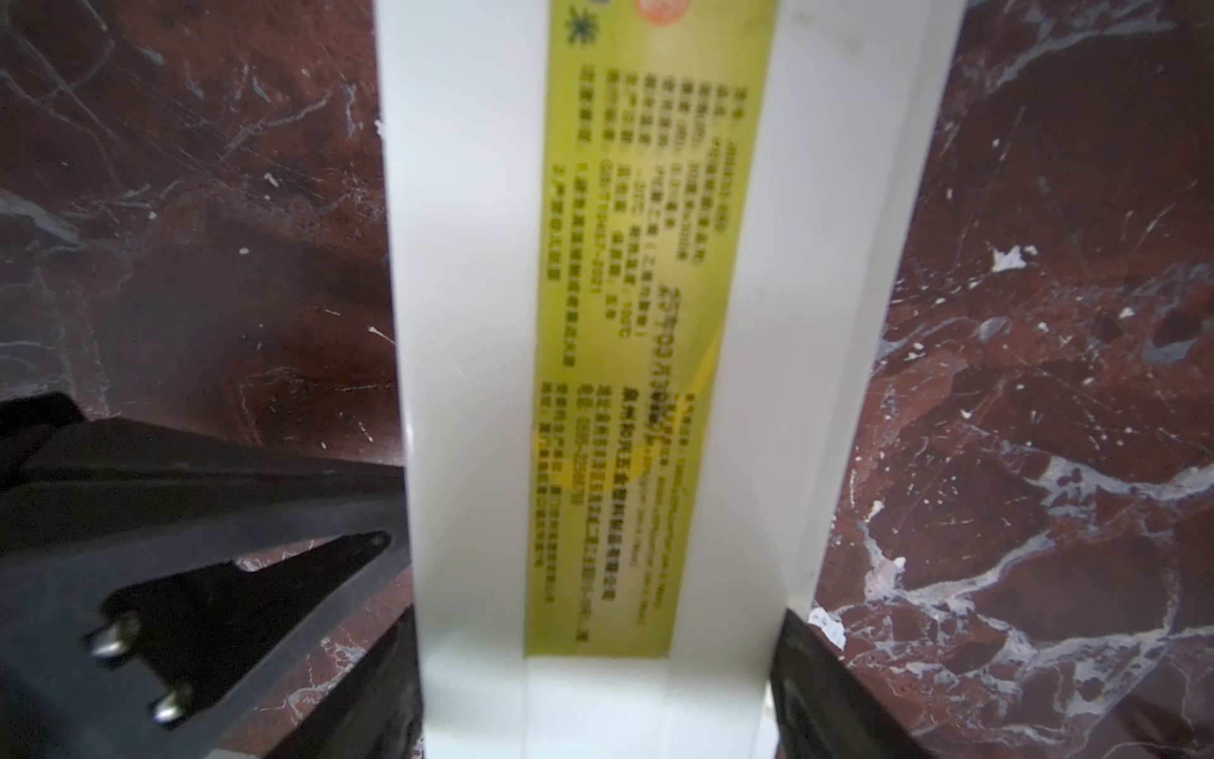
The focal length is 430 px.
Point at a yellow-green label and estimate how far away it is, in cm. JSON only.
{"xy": [655, 67], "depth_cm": 6.1}
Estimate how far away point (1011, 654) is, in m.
0.20
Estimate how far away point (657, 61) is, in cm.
6.1
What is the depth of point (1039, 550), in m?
0.19
